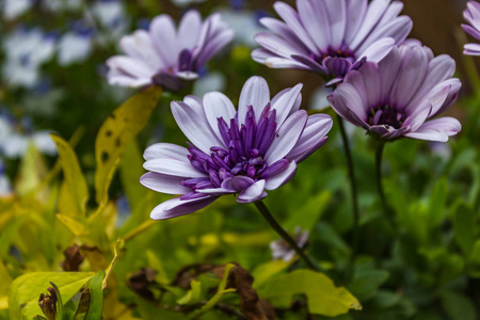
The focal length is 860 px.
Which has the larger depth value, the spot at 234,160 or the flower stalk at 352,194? flower stalk at 352,194
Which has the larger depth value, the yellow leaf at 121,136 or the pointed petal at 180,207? yellow leaf
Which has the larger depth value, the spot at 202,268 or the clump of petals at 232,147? spot at 202,268
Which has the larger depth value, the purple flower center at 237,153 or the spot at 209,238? spot at 209,238
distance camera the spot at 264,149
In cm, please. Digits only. 25.1
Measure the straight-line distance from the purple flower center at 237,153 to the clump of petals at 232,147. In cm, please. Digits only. 0.2
